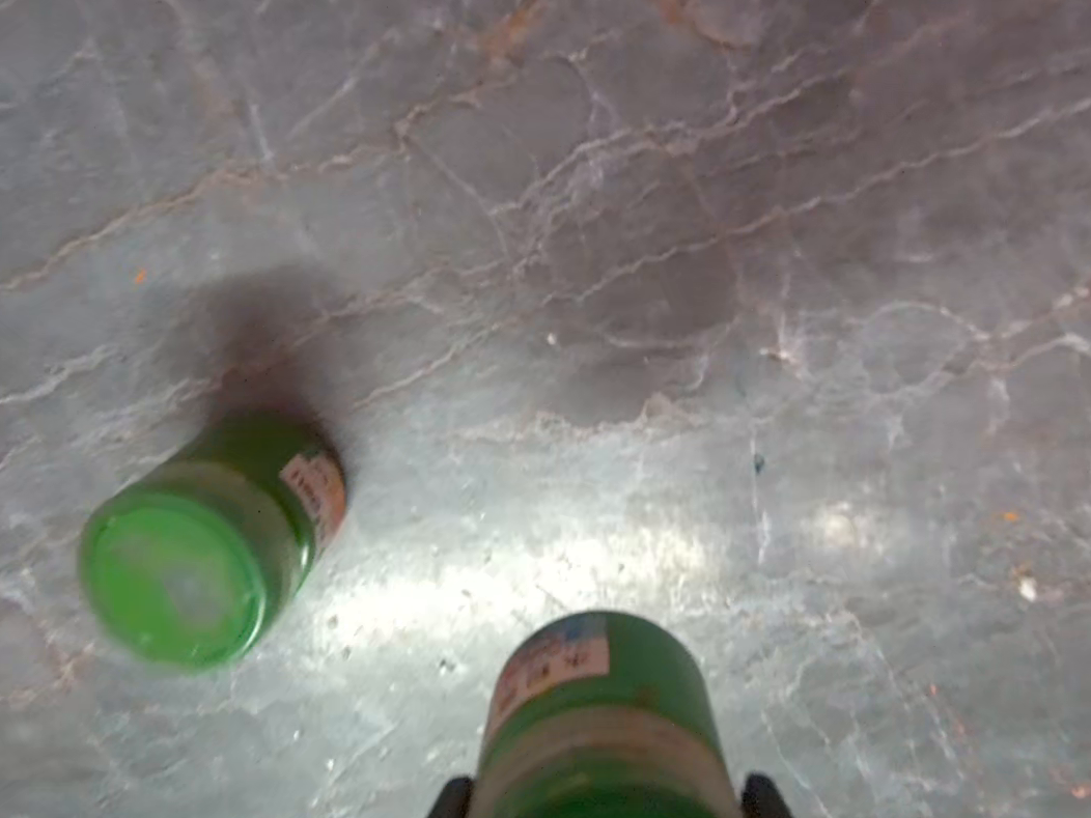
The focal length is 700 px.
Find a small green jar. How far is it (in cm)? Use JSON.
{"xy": [201, 549], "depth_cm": 11.5}
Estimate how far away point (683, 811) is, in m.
0.072
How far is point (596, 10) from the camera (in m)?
0.120
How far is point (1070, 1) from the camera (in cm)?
12.0
